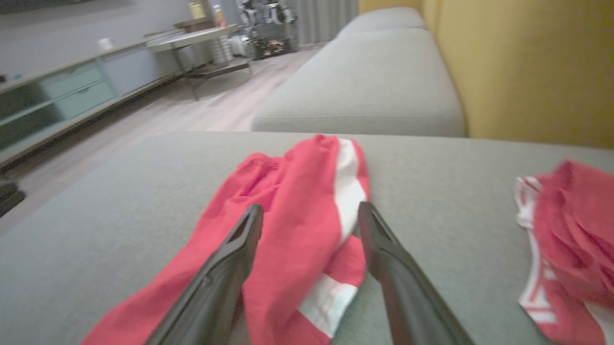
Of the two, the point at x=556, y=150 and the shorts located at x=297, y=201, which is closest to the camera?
shorts located at x=297, y=201
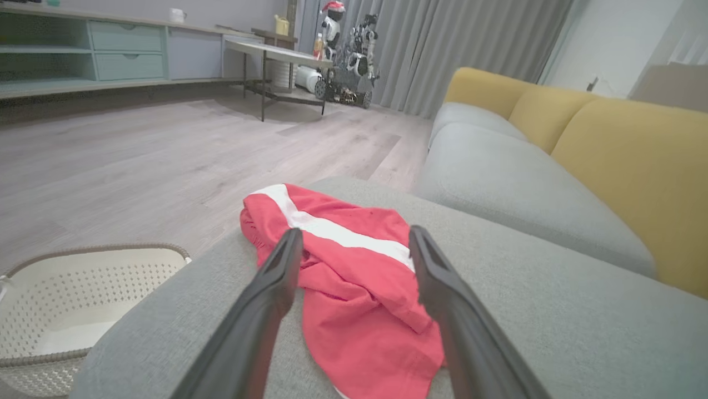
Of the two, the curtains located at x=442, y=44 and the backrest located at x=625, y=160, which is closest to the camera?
backrest
